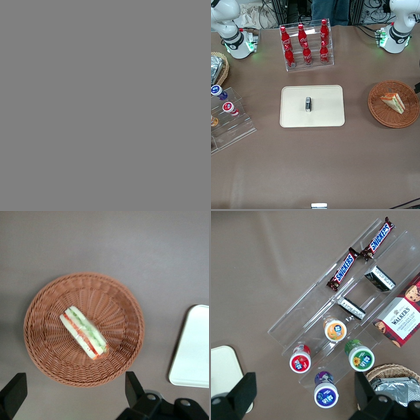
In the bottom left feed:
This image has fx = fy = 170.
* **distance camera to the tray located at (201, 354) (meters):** 0.53
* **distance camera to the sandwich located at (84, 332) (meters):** 0.38
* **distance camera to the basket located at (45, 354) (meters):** 0.44
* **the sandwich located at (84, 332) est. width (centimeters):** 5
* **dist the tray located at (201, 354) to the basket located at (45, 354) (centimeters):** 48
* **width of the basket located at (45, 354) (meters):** 0.29
